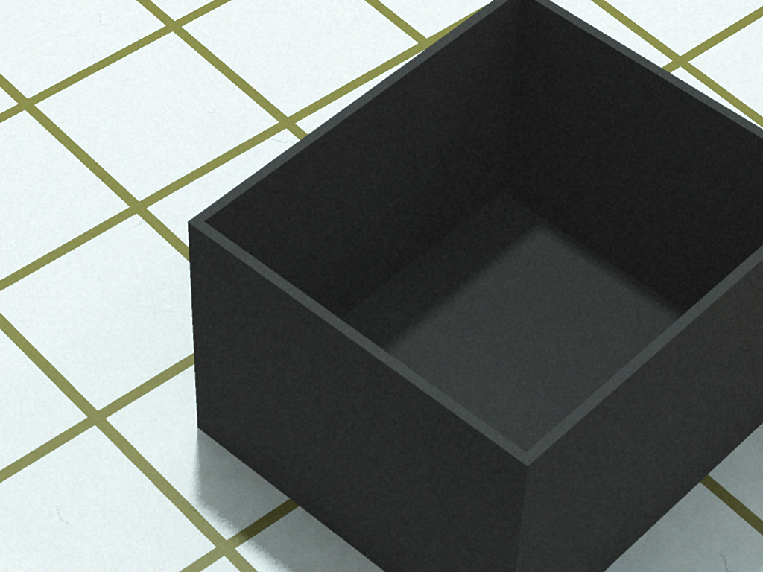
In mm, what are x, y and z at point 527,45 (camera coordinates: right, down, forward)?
(39, -64, 654)

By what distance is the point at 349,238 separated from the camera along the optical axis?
0.645 m

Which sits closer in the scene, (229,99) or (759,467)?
(759,467)

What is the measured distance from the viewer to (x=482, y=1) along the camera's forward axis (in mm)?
759

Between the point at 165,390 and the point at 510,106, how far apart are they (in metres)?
0.123

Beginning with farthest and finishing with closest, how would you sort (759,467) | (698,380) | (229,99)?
(229,99), (759,467), (698,380)

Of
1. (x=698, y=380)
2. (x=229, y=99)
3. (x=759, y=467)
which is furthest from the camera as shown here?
(x=229, y=99)

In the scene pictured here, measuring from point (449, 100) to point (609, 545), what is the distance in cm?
12.6

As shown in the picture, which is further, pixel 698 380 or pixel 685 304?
pixel 685 304

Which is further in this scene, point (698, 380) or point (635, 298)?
point (635, 298)

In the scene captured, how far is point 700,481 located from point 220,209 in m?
0.147

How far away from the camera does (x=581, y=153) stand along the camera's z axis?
0.664 meters

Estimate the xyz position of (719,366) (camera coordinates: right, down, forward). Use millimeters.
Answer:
(83, 20, 598)

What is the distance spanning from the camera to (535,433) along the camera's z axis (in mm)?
640

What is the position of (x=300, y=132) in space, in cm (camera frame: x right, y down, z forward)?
(-2.4, -4.5, 71.8)

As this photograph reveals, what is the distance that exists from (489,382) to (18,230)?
142 mm

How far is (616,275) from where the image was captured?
67.8 cm

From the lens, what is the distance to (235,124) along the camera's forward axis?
2.360ft

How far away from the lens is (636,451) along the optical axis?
58.6 cm

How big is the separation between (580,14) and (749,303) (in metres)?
0.189

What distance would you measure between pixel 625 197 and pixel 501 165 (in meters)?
0.045

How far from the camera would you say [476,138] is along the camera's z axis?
2.197 feet

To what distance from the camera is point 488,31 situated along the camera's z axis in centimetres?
64.2
